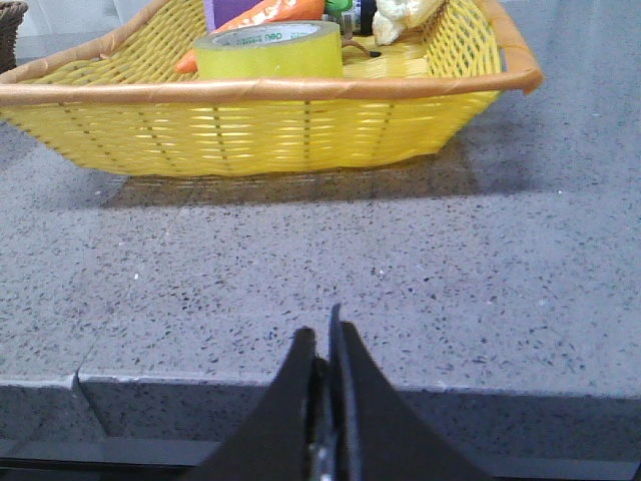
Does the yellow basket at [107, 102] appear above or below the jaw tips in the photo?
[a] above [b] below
a
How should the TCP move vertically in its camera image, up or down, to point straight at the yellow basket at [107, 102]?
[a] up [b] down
a
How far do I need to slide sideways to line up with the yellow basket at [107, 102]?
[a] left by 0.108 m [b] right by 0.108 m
a
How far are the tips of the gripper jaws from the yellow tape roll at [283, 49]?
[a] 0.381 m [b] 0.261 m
b
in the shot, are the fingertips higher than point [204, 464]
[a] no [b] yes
b
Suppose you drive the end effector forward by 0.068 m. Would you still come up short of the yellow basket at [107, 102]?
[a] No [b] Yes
b
